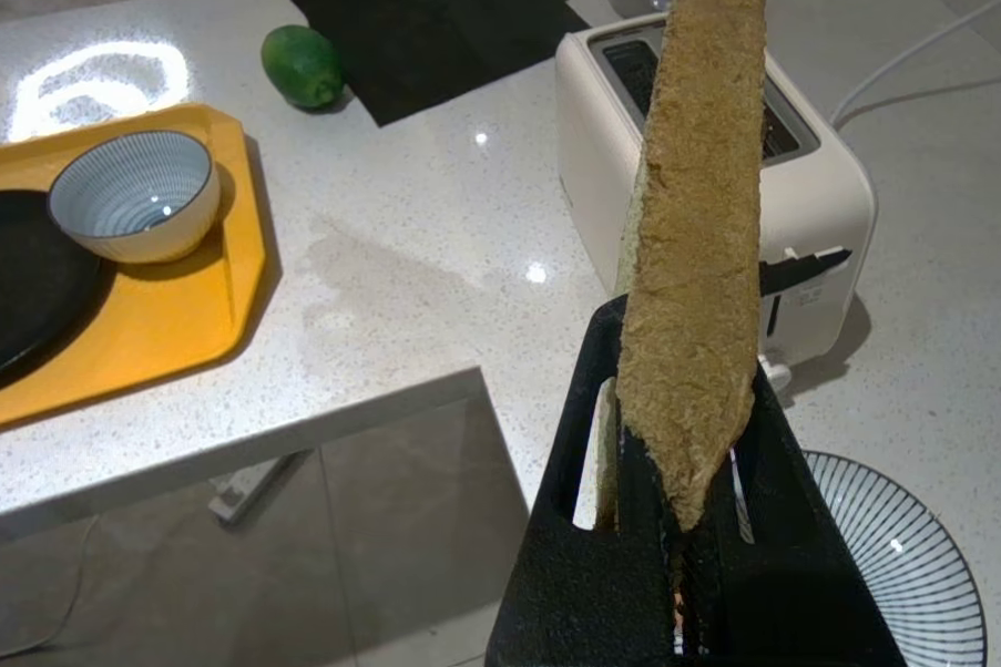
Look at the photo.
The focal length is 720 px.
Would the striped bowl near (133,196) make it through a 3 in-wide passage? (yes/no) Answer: No.
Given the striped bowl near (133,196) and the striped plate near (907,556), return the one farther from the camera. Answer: The striped bowl is the more distant one.
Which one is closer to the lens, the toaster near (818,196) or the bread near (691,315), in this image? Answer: It's the bread.
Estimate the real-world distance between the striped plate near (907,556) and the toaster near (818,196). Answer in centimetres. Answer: approx 21.5 cm
